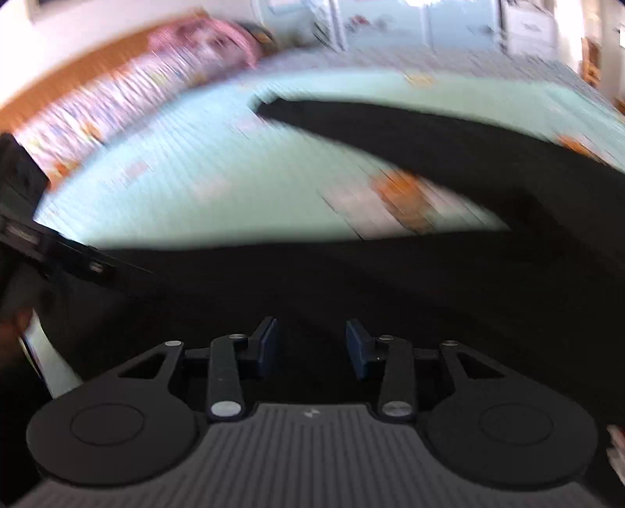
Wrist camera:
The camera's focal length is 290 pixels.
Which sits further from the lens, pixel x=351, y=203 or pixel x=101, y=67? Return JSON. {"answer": "pixel x=101, y=67"}
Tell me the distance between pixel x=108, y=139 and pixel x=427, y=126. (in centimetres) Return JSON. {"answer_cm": 104.8}
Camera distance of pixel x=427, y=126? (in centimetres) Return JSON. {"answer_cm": 36.9}
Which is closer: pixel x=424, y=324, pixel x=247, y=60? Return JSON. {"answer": "pixel x=424, y=324"}
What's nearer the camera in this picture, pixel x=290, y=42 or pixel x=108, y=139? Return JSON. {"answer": "pixel x=108, y=139"}
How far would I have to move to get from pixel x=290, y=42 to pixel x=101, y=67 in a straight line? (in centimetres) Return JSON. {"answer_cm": 170.9}
